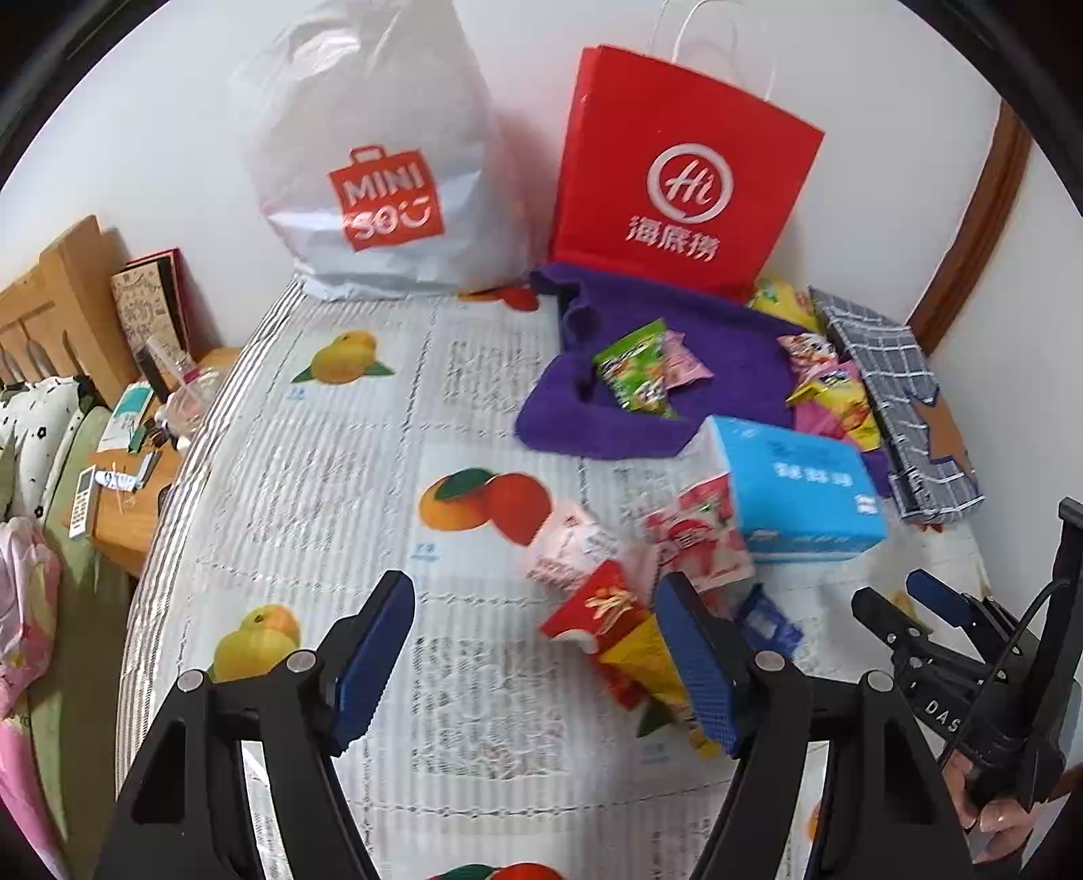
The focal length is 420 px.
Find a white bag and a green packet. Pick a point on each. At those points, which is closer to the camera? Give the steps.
White bag: pixel (373, 147), depth ≈ 23.1 cm
Green packet: pixel (633, 365), depth ≈ 28.8 cm
Depths: 23.1 < 28.8
Answer: white bag
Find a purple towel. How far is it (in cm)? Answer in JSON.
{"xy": [569, 413], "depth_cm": 26.9}
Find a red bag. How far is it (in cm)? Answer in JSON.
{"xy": [682, 175], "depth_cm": 29.8}
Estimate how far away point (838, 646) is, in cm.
22.7
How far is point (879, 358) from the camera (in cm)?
42.6
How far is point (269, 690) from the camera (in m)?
0.06
